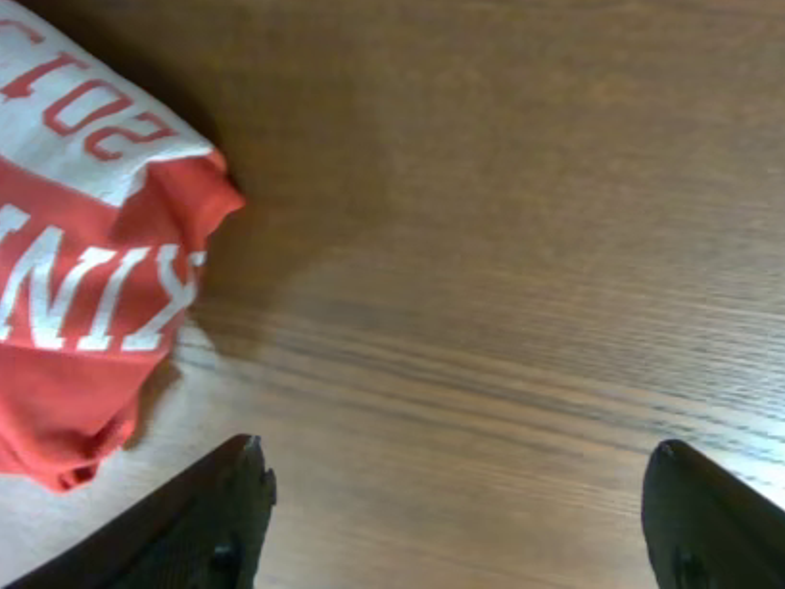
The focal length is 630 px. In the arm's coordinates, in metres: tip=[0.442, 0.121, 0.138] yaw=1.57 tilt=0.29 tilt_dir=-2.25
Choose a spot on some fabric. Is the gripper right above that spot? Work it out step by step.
Fabric: at (41, 194)
Where the gripper would land: (544, 241)
Gap right in the picture ≈ -0.156 m
Gap up in the picture ≈ 0.022 m
Picture right, in the arm's axes = (cos(yaw), sin(yaw)) = (cos(1.57), sin(1.57)) = (0.001, 1.000)
Picture up, in the arm's axes = (-sin(yaw), cos(yaw)) = (-1.000, 0.001)
Move = gap right · picture right + gap up · picture up = -0.156 · (0.001, 1.000) + 0.022 · (-1.000, 0.001) = (-0.022, -0.156) m
New position = tip + move = (0.442, 0.121) + (-0.022, -0.156) = (0.420, -0.035) m
Distance to move = √((-0.022)² + (-0.156)²) = 0.158 m
Lined up (within 0.02 m)? 0.158 ≥ 0.02, so no
